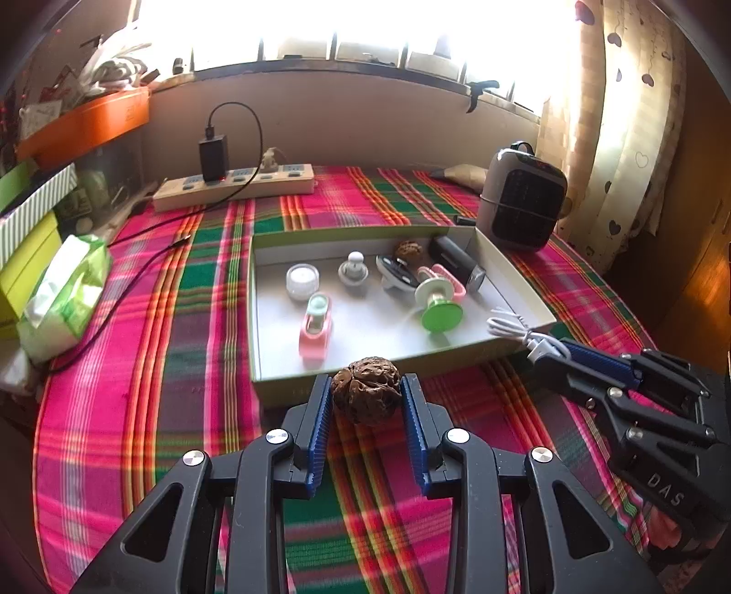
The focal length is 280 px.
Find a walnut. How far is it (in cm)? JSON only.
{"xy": [366, 392], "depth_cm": 9.7}
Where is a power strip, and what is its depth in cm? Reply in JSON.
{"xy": [183, 193], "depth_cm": 31.7}
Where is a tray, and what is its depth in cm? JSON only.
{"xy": [379, 322], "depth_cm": 22.2}
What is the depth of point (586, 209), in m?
0.619
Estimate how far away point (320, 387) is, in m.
0.105
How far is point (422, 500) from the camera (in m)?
0.133
